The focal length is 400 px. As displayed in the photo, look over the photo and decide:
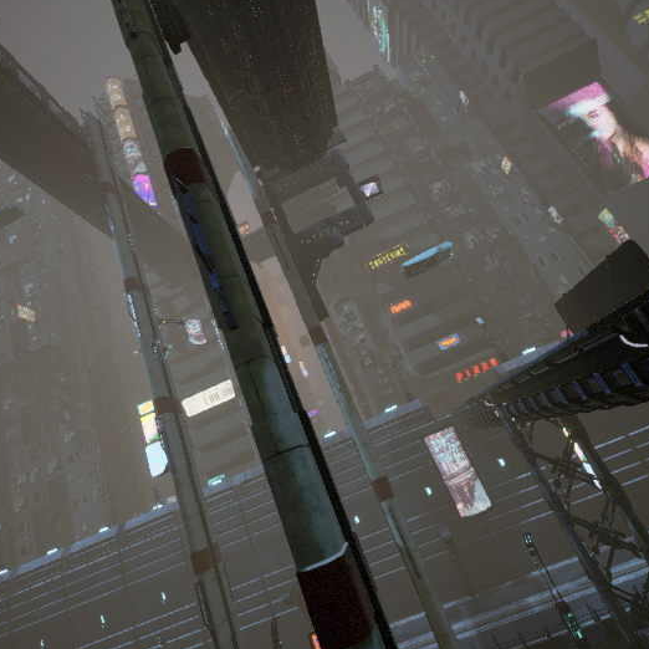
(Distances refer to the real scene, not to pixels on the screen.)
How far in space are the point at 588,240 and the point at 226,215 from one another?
5283cm

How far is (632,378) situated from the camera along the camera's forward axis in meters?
9.14

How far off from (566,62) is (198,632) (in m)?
72.0

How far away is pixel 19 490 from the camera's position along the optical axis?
5297cm

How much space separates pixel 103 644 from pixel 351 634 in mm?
39752

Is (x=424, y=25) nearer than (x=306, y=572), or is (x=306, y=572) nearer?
(x=306, y=572)

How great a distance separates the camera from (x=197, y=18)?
15.7 metres

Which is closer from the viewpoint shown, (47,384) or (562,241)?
(562,241)

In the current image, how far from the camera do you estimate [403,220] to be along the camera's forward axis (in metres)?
49.8

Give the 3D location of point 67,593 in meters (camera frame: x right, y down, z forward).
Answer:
(-22.99, 24.02, 34.19)

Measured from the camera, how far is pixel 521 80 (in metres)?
51.0

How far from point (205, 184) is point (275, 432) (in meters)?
5.77

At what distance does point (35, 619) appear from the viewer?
34012mm

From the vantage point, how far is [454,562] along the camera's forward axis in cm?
3010

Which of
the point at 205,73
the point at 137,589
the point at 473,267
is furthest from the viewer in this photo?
the point at 473,267

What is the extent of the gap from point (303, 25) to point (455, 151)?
4341 cm

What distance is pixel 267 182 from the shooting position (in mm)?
30265

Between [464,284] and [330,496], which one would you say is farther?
[464,284]

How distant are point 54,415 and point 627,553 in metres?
62.3

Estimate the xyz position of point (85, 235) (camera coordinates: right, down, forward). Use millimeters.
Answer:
(-46908, -17422, 74774)

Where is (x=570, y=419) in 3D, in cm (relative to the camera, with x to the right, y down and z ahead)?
(1156, 449, 1968)

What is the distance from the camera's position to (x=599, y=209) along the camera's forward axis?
48776mm

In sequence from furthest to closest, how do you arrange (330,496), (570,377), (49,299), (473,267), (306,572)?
(49,299)
(473,267)
(570,377)
(330,496)
(306,572)
